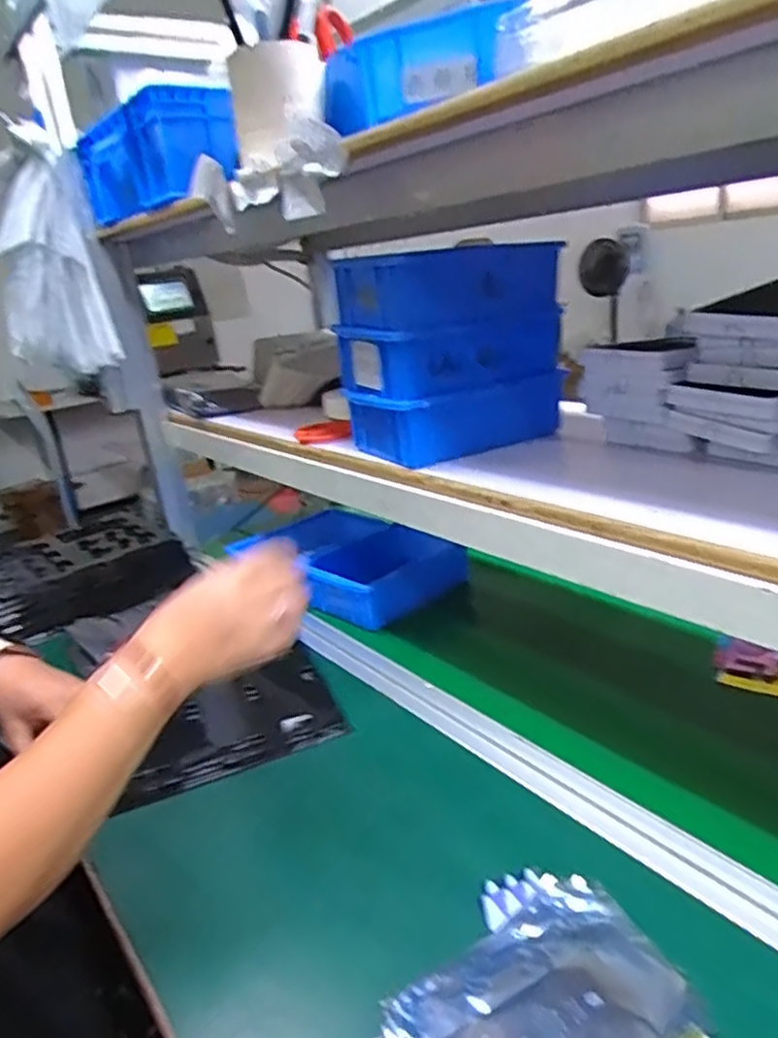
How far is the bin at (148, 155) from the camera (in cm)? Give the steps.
Edge pixels: (82, 173), (233, 119)
Real span ≈ 19.4 cm
Span in the image = √((233 − 82)² + (173 − 119)²) = 160 px
Focal length ≈ 700 px
Depth = focal length × real span ÷ span in the image = 700 × 19.4 ÷ 160 = 84.9 cm
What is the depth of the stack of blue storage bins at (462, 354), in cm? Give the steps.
Edge pixels: (337, 343), (560, 343)
Real span ≈ 21.8 cm
Span in the image = 560 − 337 = 223 px
Depth = focal length × real span ÷ span in the image = 700 × 21.8 ÷ 223 = 68.4 cm
